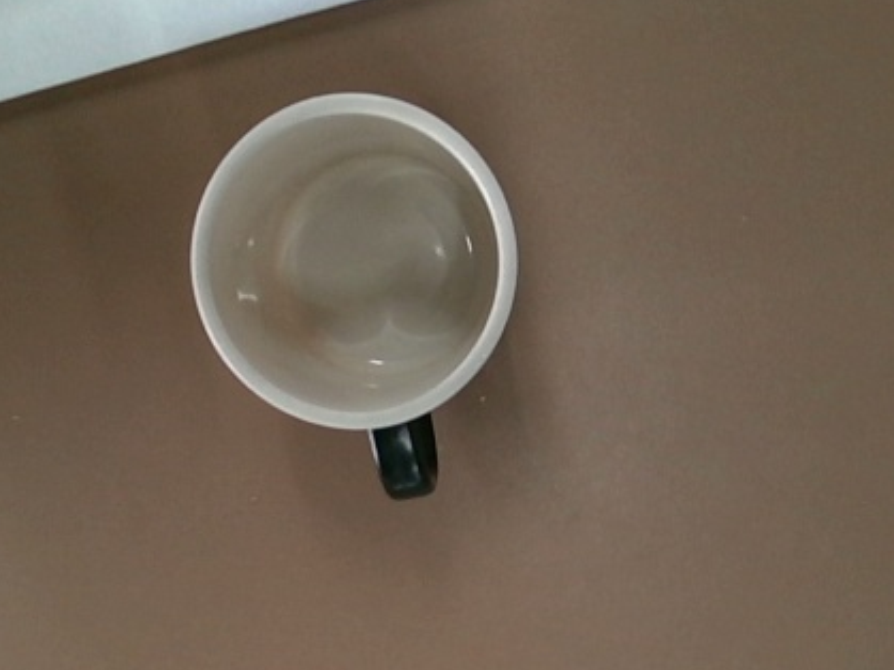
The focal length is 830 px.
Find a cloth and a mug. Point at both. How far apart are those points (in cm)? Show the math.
Cloth: pixel (39, 9), depth ≈ 31.8 cm
Mug: pixel (355, 259), depth ≈ 32.4 cm
Offset in the image plane ≈ 15.6 cm
Depth offset = 32.4 - 31.8 = 0.6 cm
Total distance = sqrt(offset in the image plane^2 + depth offset^2) = sqrt(15.6^2 + 0.6^2) = 15.6 cm
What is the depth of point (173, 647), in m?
0.35
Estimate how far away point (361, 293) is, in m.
0.33
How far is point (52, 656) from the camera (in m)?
0.36
